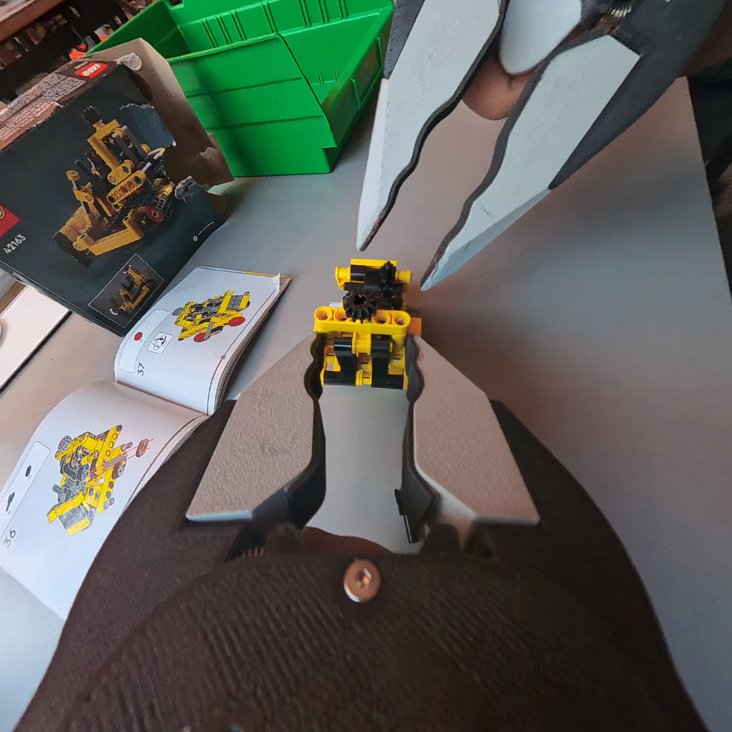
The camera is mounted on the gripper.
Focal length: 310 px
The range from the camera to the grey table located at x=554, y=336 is 17.2 centimeters.
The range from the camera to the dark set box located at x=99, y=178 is 20.5 centimeters.
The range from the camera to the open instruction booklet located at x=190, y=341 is 21.7 centimeters.
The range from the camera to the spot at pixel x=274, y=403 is 9.1 centimeters.
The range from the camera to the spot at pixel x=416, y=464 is 7.3 centimeters.
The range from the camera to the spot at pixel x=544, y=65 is 10.5 centimeters.
